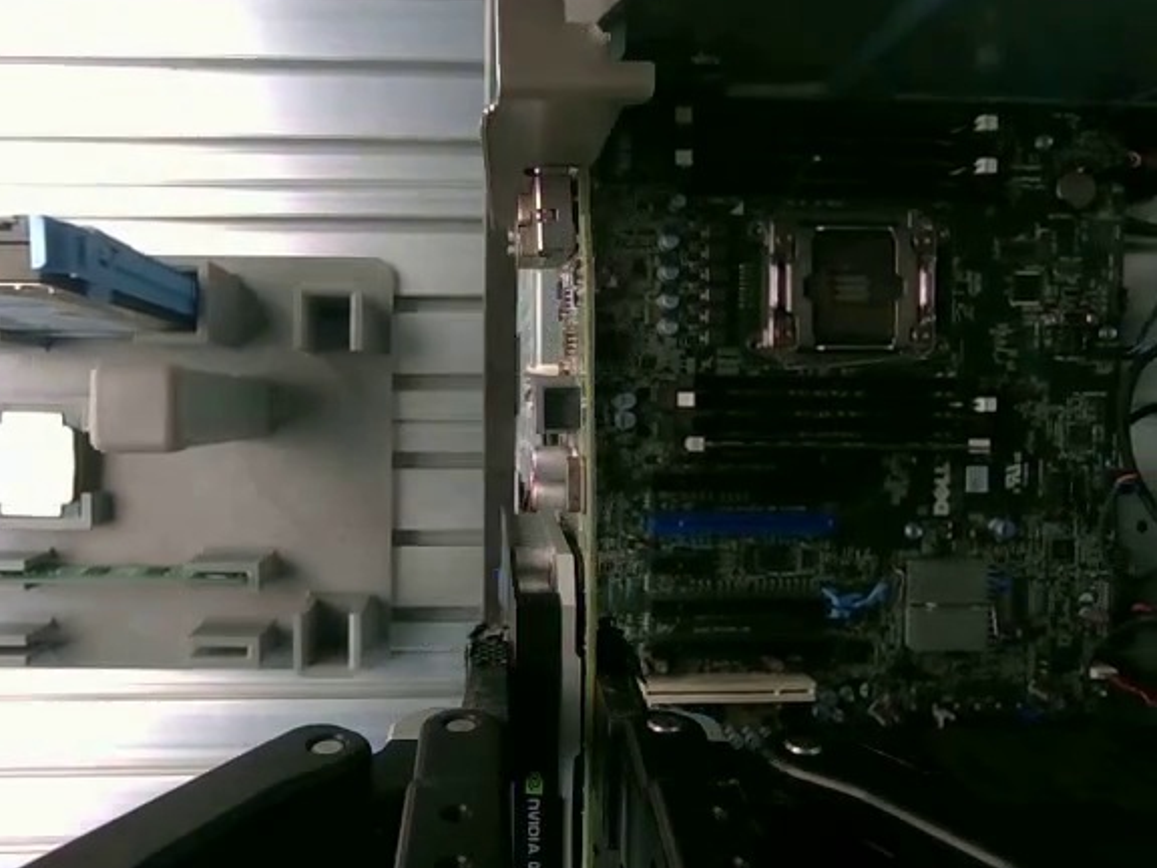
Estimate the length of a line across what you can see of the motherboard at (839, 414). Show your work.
Actual size ~ 30.5 cm
Edges: (830, 721), (850, 106)
Apparent size = sqrt((850 - 830)**2 + (721 - 106)**2) = 615 px
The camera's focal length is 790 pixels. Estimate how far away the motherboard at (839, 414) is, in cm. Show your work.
Depth = focal length * actual size / apparent size = 790 * 30.5 / 615 = 39.2 cm
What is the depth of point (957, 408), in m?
0.392
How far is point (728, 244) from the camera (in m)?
0.388
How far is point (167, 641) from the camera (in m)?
0.400
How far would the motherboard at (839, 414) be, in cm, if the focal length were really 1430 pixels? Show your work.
Depth = focal length * actual size / apparent size = 1430 * 30.5 / 615 = 70.9 cm
